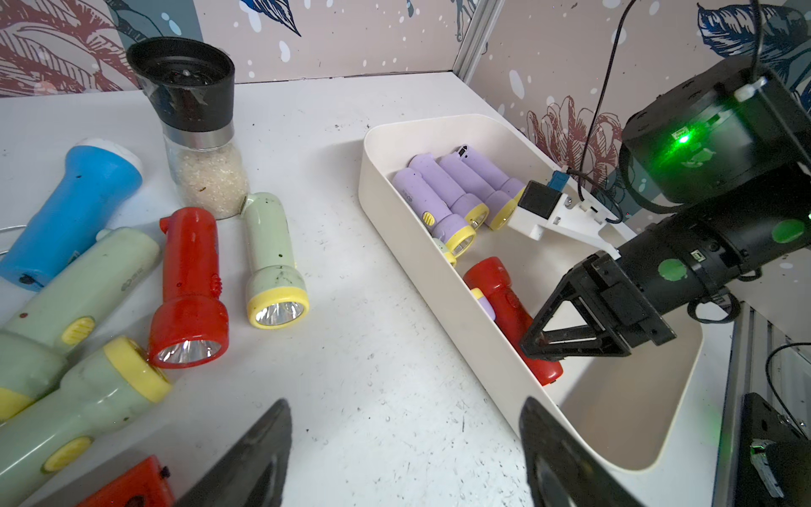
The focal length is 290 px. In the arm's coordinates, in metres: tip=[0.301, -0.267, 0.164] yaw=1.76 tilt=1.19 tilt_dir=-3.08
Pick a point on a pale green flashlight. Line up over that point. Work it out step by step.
Pale green flashlight: pixel (277, 298)
Where the gripper would land: (340, 459)
Offset right in the picture ≈ -0.066 m
Offset up in the picture ≈ 0.087 m
Picture right, in the arm's axes = (cos(yaw), sin(yaw)) = (cos(1.76), sin(1.76)) = (-0.188, 0.982)
Picture up, in the arm's axes = (-sin(yaw), cos(yaw)) = (-0.982, -0.188)
Move = offset right · picture right + offset up · picture up = -0.066 · (-0.188, 0.982) + 0.087 · (-0.982, -0.188) = (-0.073, -0.081) m
Goal = tip + move = (0.301, -0.267) + (-0.073, -0.081) = (0.228, -0.348) m
Distance to move = √((-0.073)² + (-0.081)²) = 0.109 m
Lined up before moving (within 0.02 m)? 0.109 ≥ 0.02, so no
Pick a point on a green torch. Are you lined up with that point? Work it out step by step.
Green torch: pixel (66, 310)
Where the gripper would land: (340, 459)
Offset right in the picture ≈ -0.184 m
Offset up in the picture ≈ 0.064 m
Picture right, in the arm's axes = (cos(yaw), sin(yaw)) = (cos(1.76), sin(1.76)) = (-0.188, 0.982)
Picture up, in the arm's axes = (-sin(yaw), cos(yaw)) = (-0.982, -0.188)
Move = offset right · picture right + offset up · picture up = -0.184 · (-0.188, 0.982) + 0.064 · (-0.982, -0.188) = (-0.028, -0.193) m
Goal = tip + move = (0.301, -0.267) + (-0.028, -0.193) = (0.273, -0.460) m
Distance to move = √((-0.028)² + (-0.193)²) = 0.195 m
Lined up (within 0.02 m)? 0.195 ≥ 0.02, so no
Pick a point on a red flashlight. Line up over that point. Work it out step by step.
Red flashlight: pixel (190, 321)
Where the gripper would land: (340, 459)
Offset right in the picture ≈ -0.114 m
Offset up in the picture ≈ 0.064 m
Picture right, in the arm's axes = (cos(yaw), sin(yaw)) = (cos(1.76), sin(1.76)) = (-0.188, 0.982)
Picture up, in the arm's axes = (-sin(yaw), cos(yaw)) = (-0.982, -0.188)
Move = offset right · picture right + offset up · picture up = -0.114 · (-0.188, 0.982) + 0.064 · (-0.982, -0.188) = (-0.041, -0.124) m
Goal = tip + move = (0.301, -0.267) + (-0.041, -0.124) = (0.260, -0.391) m
Distance to move = √((-0.041)² + (-0.124)²) = 0.131 m
Lined up before moving (within 0.02 m)? 0.131 ≥ 0.02, so no
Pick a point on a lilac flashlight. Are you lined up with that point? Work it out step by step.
Lilac flashlight: pixel (449, 227)
Where the gripper would land: (340, 459)
Offset right in the picture ≈ 0.085 m
Offset up in the picture ≈ 0.195 m
Picture right, in the arm's axes = (cos(yaw), sin(yaw)) = (cos(1.76), sin(1.76)) = (-0.188, 0.982)
Picture up, in the arm's axes = (-sin(yaw), cos(yaw)) = (-0.982, -0.188)
Move = offset right · picture right + offset up · picture up = 0.085 · (-0.188, 0.982) + 0.195 · (-0.982, -0.188) = (-0.207, 0.047) m
Goal = tip + move = (0.301, -0.267) + (-0.207, 0.047) = (0.094, -0.220) m
Distance to move = √((-0.207)² + 0.047²) = 0.212 m
Lined up (within 0.02 m)? 0.212 ≥ 0.02, so no
